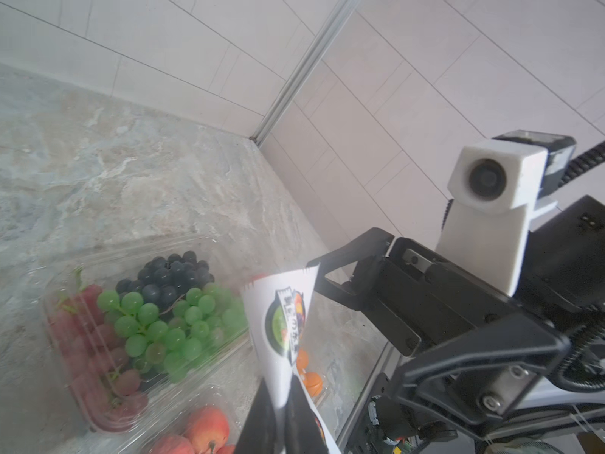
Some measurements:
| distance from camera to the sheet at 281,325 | 8 cm. |
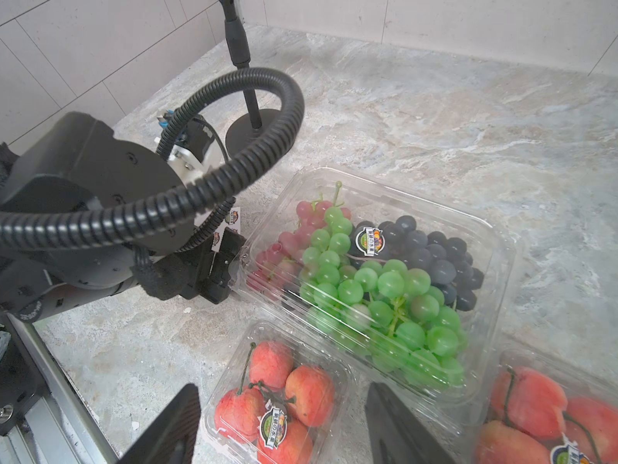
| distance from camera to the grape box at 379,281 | 21 cm. |
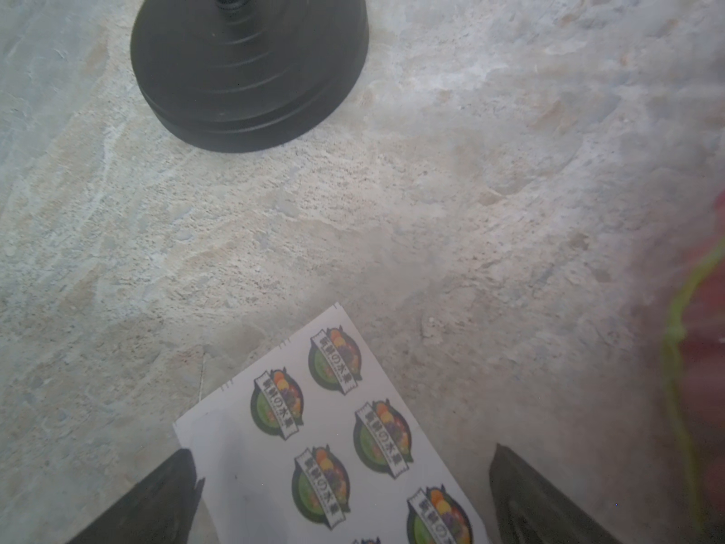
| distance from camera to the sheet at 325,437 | 10 cm. |
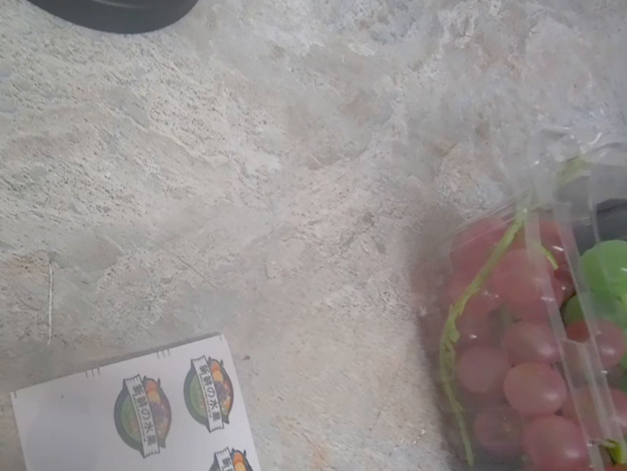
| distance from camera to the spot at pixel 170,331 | 15 cm. |
